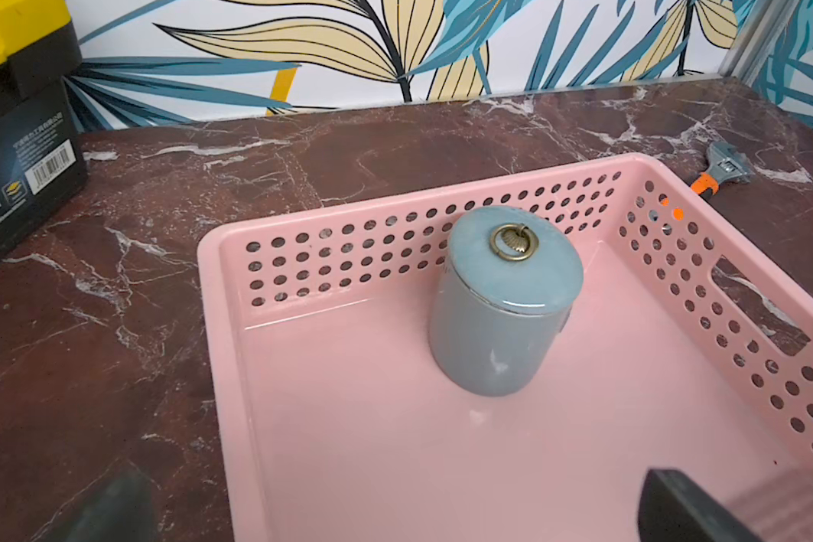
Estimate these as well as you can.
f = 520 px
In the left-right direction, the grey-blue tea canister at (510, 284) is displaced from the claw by 2.5 in right.
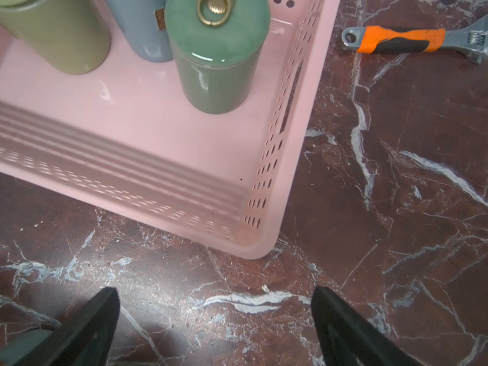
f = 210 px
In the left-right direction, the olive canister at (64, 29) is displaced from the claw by 5.4 in left.
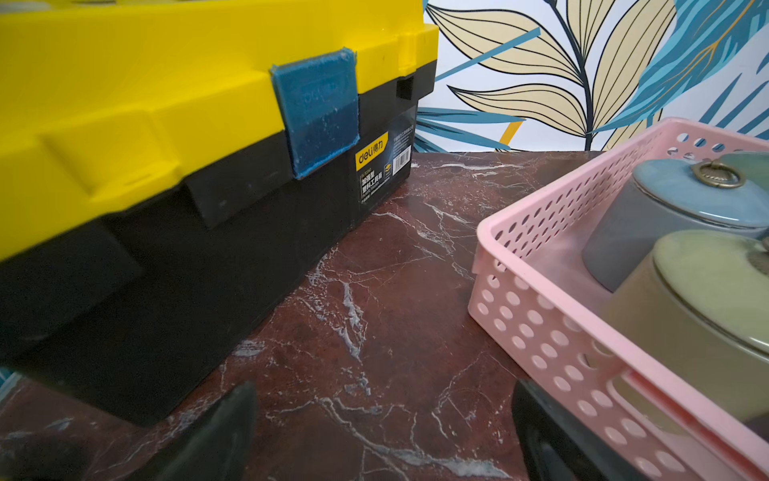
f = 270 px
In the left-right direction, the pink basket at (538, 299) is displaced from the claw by 3.3 in right.
